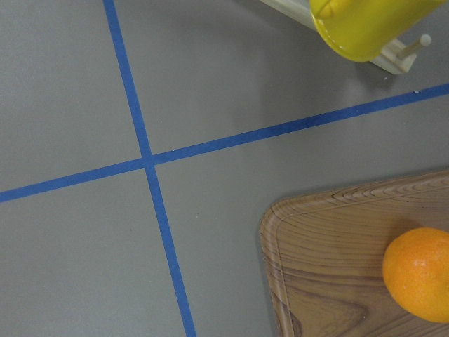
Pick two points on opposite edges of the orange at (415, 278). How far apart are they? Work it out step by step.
True size ≈ 6.9 cm
Endpoints: (415, 229), (415, 315)
Size in the image = 315 - 229 = 86 px
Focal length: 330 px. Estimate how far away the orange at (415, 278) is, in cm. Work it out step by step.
Depth = focal length * true size / size in the image = 330 * 6.9 / 86 = 26.5 cm
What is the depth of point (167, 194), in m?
0.321
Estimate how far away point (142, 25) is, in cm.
31.4
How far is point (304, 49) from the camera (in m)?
0.309
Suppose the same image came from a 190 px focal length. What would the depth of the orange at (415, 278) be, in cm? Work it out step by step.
Depth = focal length * true size / size in the image = 190 * 6.9 / 86 = 15.2 cm
